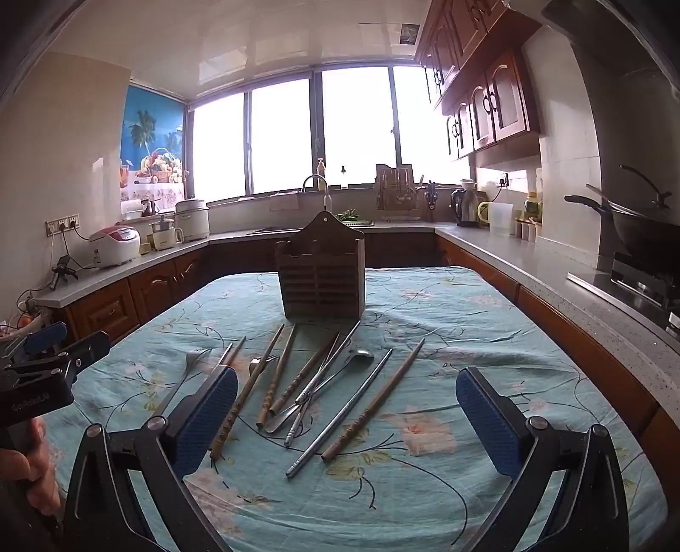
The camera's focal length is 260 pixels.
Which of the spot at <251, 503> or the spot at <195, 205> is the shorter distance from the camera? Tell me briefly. That would be the spot at <251, 503>.
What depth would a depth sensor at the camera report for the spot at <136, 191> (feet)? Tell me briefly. Roughly 4.4 feet.
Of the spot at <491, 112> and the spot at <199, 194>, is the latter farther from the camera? Yes
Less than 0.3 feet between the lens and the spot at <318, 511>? No
